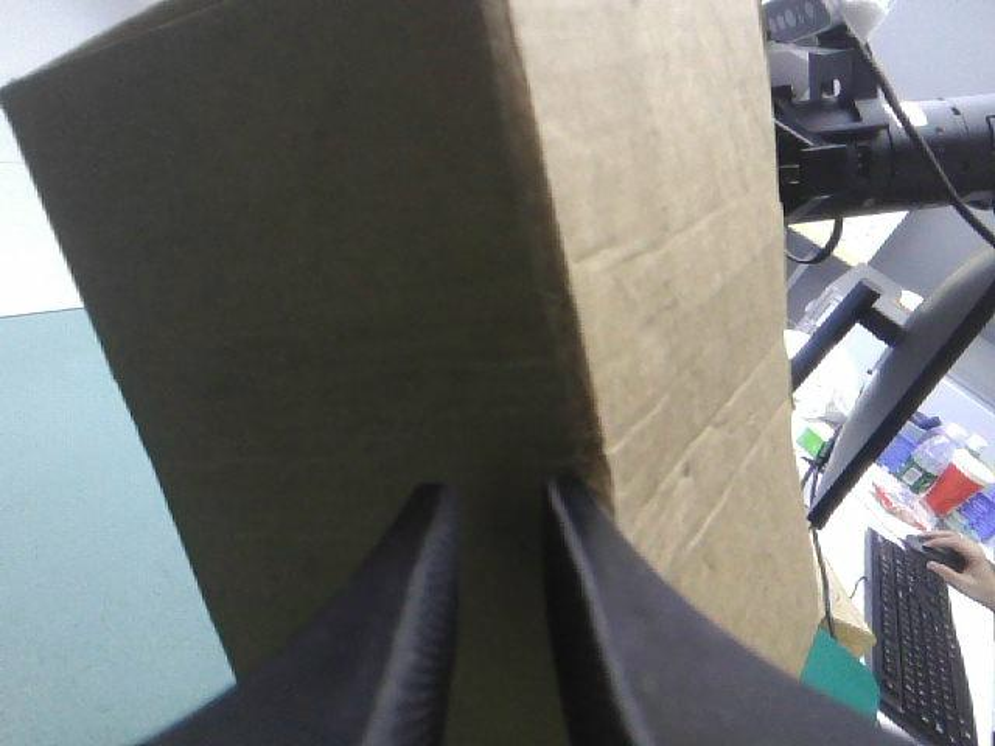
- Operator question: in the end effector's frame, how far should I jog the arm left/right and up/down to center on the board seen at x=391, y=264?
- Left 1.7 cm, up 4.0 cm.
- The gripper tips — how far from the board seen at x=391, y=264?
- 4.6 cm.
